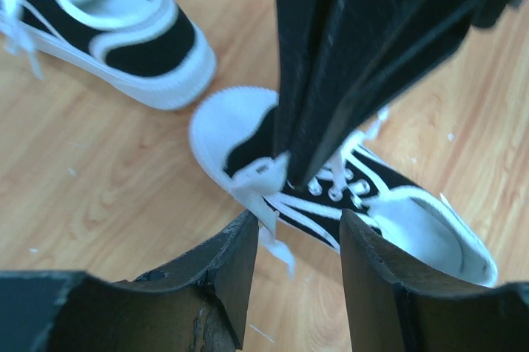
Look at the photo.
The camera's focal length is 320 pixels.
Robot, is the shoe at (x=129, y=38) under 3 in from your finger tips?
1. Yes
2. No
2
